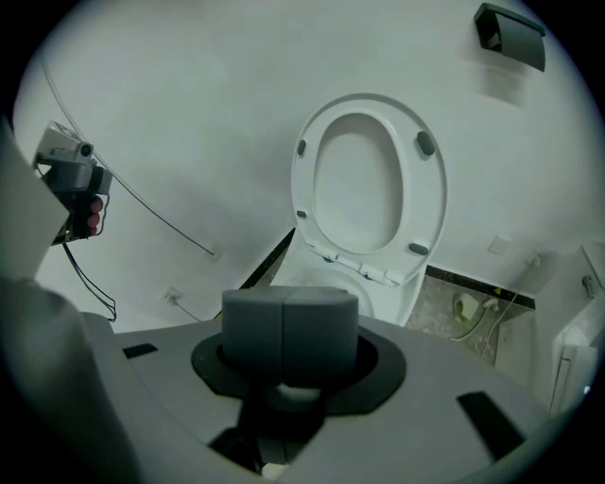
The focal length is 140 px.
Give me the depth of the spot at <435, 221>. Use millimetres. 196 millimetres
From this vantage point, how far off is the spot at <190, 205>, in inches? 23.0 inches
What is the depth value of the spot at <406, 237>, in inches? 9.8 inches
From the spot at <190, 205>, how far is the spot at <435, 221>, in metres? 0.883 metres
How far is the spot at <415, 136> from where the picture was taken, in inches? 6.3 inches
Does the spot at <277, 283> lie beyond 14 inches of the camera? Yep
